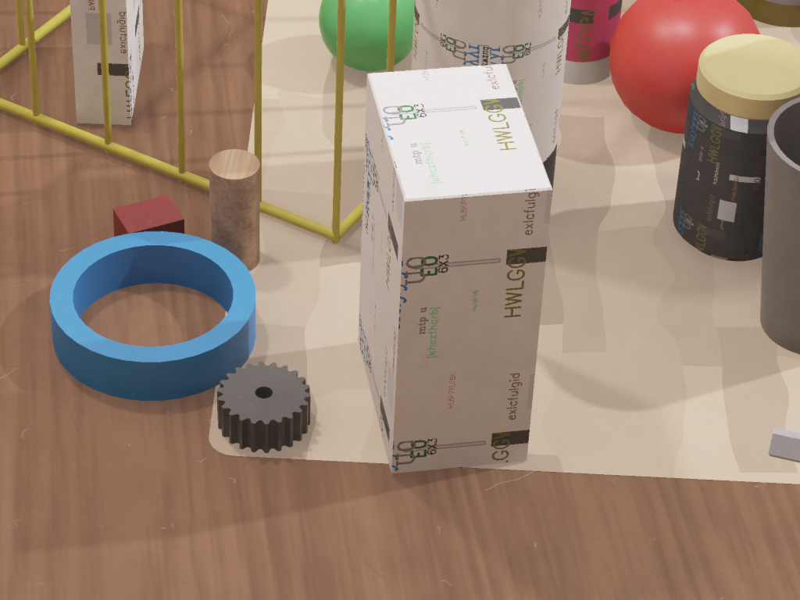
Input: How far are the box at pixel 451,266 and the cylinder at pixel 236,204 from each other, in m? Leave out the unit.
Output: 0.185
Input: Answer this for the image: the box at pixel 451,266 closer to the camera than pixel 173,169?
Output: Yes.
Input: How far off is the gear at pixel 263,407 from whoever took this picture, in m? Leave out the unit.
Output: 1.132
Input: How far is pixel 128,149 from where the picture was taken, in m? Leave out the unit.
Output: 1.299
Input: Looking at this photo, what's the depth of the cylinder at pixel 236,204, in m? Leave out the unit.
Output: 1.206
